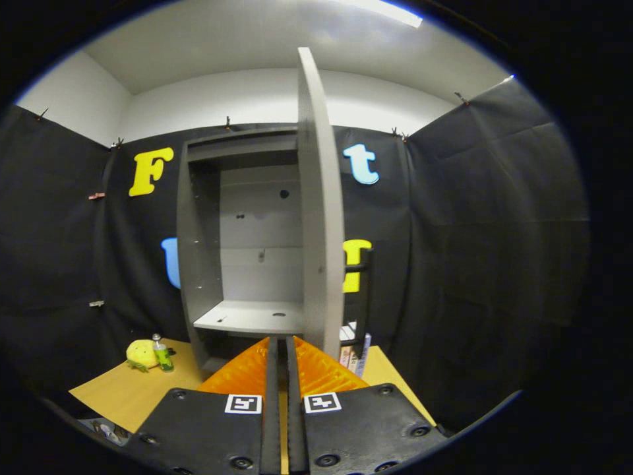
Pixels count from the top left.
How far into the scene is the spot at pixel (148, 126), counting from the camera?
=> 52.9 centimetres.
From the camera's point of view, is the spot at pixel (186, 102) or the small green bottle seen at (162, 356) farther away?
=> The spot at pixel (186, 102).
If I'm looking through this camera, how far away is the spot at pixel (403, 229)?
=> 62.2 centimetres.
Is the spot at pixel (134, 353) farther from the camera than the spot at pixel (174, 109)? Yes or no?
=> No.
